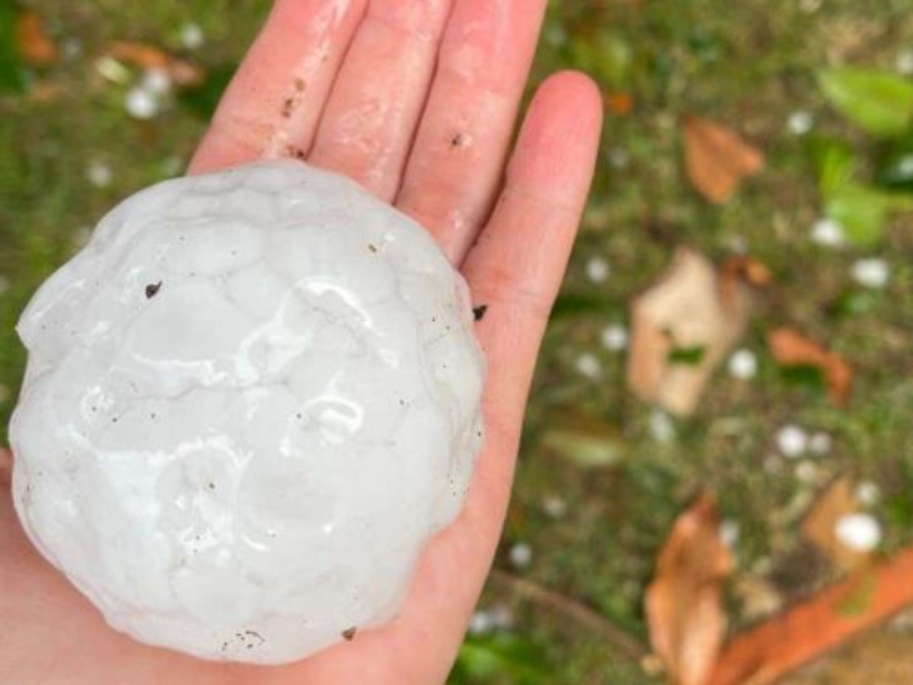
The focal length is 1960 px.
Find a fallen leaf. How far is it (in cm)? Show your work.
Location: (683, 331)
Edges: (656, 402), (711, 263)
Apparent size = √((711 - 656)² + (402 - 263)²) = 149 px
Real size ≈ 8.7 cm
Distance = focal length · real size / apparent size = 1960 · 8.7 / 149 = 114.4 cm
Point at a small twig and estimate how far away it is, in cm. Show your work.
Location: (570, 611)
Edges: (492, 570), (649, 651)
Apparent size = √((649 - 492)² + (651 - 570)²) = 177 px
Real size ≈ 10.1 cm
Distance = focal length · real size / apparent size = 1960 · 10.1 / 177 = 111.8 cm
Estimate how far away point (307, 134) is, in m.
0.995
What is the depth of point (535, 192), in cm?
97.4
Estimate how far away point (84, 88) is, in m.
1.173
